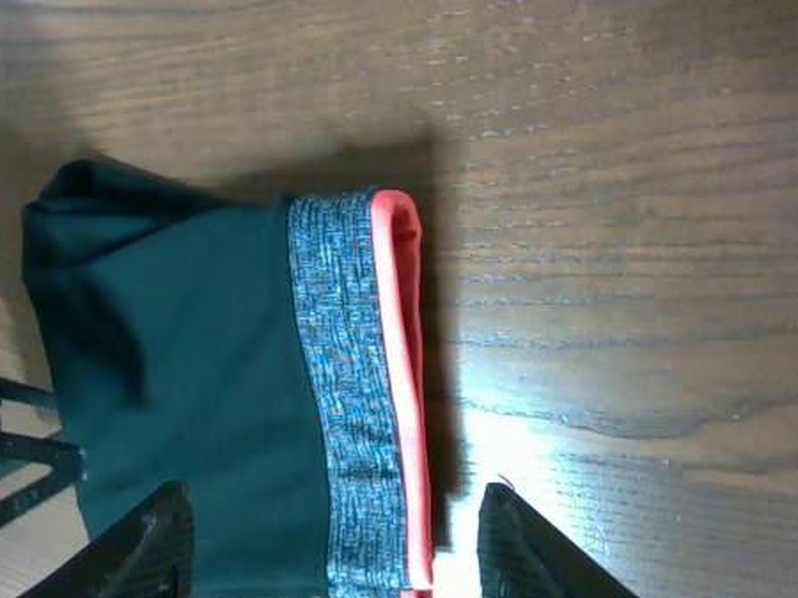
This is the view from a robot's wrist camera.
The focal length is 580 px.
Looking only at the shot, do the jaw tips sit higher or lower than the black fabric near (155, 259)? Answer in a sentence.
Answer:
In the shot, the jaw tips appear lower than the black fabric near (155, 259).
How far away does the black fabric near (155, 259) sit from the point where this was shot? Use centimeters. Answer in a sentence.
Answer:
Its depth is about 27cm.
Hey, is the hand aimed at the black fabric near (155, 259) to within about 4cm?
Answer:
No.
